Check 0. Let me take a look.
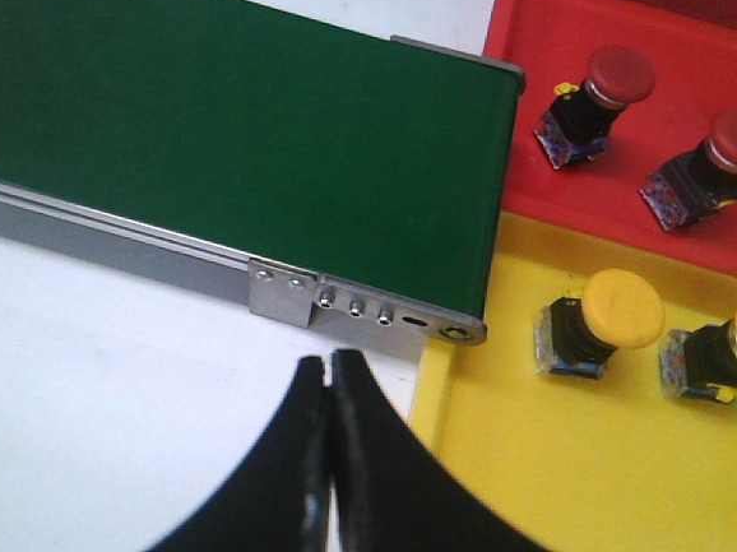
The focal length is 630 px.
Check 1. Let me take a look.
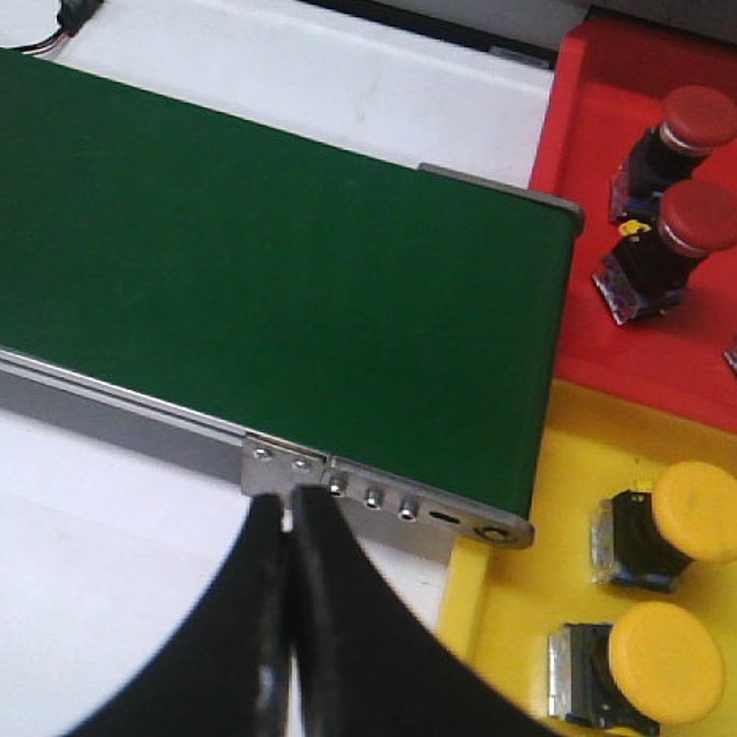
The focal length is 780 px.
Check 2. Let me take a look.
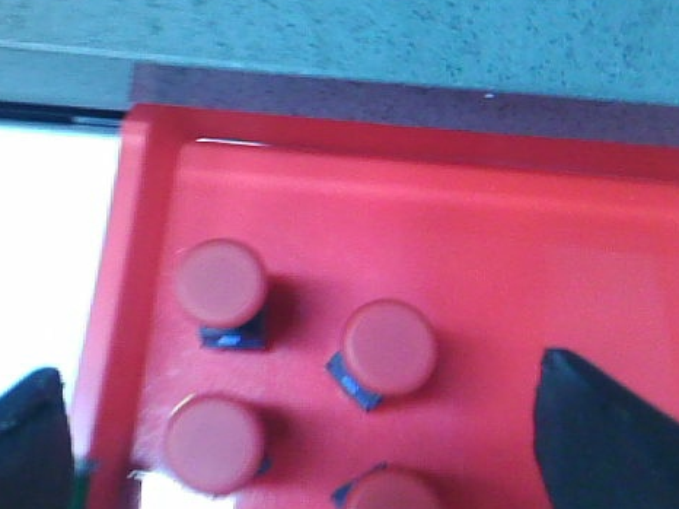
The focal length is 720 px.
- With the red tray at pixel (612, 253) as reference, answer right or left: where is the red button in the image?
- left
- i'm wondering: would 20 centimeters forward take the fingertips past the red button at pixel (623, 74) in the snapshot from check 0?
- no
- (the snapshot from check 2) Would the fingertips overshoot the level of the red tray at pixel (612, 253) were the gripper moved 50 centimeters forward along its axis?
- yes
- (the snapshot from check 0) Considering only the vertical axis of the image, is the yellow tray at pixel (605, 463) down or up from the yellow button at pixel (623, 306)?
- down
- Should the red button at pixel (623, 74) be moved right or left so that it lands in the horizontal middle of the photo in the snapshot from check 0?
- left
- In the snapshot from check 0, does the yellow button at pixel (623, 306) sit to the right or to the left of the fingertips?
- right
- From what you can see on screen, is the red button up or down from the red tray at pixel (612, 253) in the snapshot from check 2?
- down
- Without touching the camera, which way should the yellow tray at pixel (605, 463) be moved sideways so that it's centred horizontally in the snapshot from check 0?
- left
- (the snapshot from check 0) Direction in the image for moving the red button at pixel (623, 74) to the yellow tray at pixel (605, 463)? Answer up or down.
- down
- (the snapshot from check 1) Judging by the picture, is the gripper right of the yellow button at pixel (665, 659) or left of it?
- left
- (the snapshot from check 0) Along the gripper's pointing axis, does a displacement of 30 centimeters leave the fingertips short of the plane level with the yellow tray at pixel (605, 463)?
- no
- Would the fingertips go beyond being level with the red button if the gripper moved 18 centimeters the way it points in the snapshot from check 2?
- yes
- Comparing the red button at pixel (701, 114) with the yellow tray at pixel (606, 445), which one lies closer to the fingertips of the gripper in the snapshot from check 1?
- the yellow tray
